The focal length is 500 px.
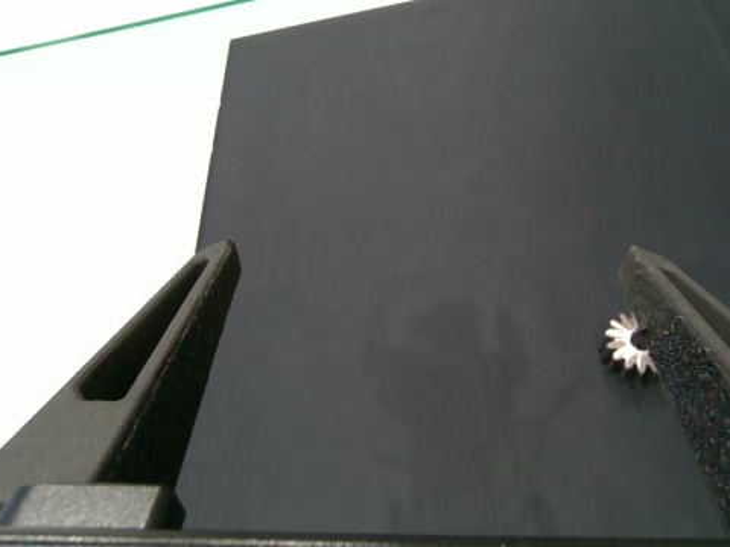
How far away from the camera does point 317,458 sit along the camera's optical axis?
0.40 m

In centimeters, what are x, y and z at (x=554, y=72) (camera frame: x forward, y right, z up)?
(55.9, 22.0, 23.4)

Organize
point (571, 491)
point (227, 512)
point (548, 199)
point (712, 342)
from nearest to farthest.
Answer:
point (712, 342)
point (571, 491)
point (227, 512)
point (548, 199)

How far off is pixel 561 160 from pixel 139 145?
20.55 inches

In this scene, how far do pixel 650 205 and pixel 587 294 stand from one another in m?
0.11

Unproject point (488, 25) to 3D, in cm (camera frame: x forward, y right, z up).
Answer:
(62.0, 15.9, 31.8)

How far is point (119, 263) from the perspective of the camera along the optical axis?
0.56m

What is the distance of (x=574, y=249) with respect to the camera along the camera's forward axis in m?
0.44

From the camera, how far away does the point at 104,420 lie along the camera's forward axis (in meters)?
0.07

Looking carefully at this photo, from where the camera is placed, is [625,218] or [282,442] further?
[625,218]

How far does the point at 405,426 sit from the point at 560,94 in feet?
1.31

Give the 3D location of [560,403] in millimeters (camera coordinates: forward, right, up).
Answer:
(381, 154, -103)

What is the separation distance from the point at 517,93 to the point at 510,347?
30.9cm

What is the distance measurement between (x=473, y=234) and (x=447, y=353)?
0.12 meters

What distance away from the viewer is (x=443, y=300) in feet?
1.47

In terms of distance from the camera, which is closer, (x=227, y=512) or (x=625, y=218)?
(x=227, y=512)

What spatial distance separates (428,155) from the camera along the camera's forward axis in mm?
538

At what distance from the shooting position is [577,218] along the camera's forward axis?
0.46m

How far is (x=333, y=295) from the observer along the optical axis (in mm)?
476

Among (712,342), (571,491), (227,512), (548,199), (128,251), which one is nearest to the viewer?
(712,342)

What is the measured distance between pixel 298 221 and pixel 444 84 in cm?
24.5

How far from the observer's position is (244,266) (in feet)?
1.70

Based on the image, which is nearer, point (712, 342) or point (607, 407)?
point (712, 342)
